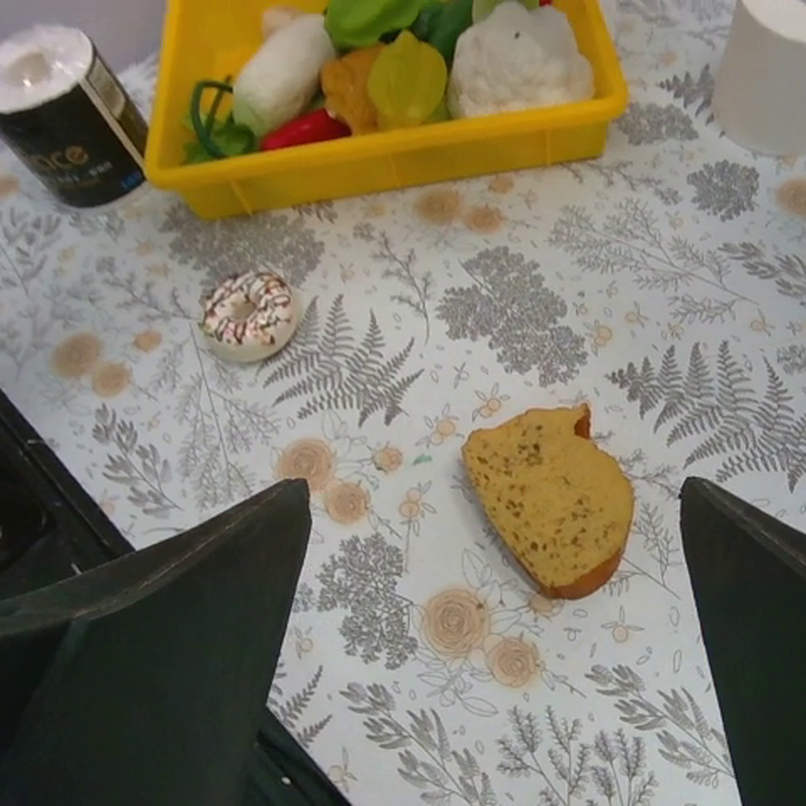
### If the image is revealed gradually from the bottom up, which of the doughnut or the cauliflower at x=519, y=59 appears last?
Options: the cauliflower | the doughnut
the cauliflower

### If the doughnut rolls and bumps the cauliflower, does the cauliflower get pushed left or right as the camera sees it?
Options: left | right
right

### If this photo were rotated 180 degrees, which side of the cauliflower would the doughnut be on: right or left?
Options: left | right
right

